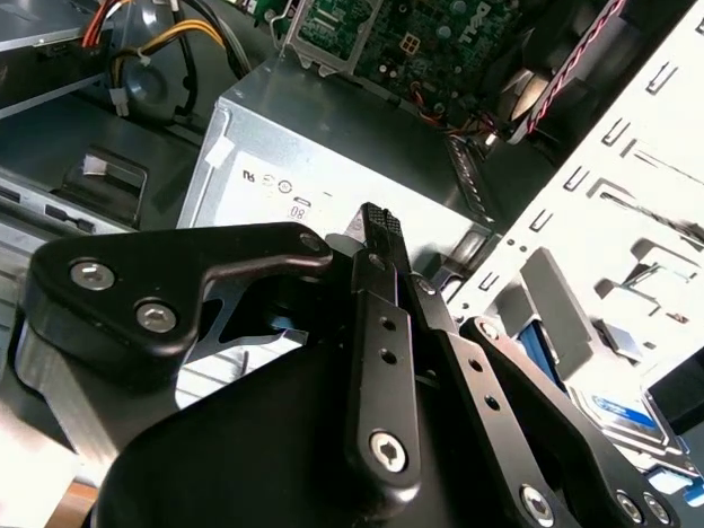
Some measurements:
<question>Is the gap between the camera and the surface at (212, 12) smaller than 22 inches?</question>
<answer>yes</answer>
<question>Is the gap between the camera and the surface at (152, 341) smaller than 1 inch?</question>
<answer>no</answer>
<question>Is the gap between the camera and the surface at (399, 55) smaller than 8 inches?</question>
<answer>no</answer>
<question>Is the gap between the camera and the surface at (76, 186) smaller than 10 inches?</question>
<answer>yes</answer>
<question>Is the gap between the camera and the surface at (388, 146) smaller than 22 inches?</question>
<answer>yes</answer>
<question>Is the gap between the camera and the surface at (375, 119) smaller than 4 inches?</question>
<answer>no</answer>
